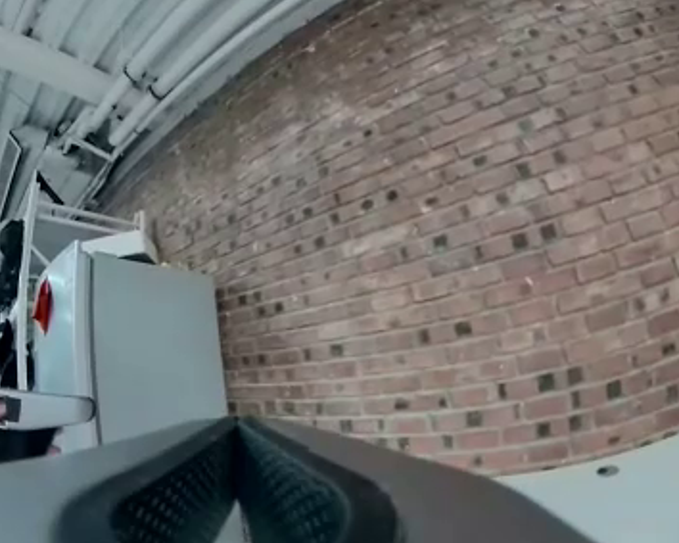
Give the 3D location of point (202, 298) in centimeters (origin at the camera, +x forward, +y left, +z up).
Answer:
(96.3, 49.3, -10.1)

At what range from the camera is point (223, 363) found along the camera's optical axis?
3.429 feet

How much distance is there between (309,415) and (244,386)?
0.283m

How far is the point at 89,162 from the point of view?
1372 millimetres

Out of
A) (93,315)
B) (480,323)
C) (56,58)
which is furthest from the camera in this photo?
(56,58)

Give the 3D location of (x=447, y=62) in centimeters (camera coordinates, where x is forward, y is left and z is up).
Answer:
(86.4, -39.8, 67.4)

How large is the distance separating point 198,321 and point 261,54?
51.06 inches

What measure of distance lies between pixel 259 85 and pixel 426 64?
73.3 cm

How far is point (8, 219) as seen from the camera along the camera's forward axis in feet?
4.644

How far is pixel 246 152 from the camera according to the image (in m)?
1.141

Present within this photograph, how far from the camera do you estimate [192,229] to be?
3.973 ft

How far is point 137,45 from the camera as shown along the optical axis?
1.105m

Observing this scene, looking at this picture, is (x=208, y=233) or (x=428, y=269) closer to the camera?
(x=428, y=269)

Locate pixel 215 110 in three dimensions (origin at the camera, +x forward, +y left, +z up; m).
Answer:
(1.267, 0.586, 0.843)

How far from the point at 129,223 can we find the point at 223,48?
1000 millimetres

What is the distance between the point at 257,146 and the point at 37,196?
1019 millimetres

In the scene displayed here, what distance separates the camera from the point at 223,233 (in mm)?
1133

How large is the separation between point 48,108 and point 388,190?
216.7 centimetres

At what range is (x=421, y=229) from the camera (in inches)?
33.50

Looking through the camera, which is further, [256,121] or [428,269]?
[256,121]

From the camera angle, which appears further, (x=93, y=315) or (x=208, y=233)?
(x=208, y=233)

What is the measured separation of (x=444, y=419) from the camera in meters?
0.755

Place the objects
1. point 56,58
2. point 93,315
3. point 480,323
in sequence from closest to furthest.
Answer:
point 93,315, point 480,323, point 56,58
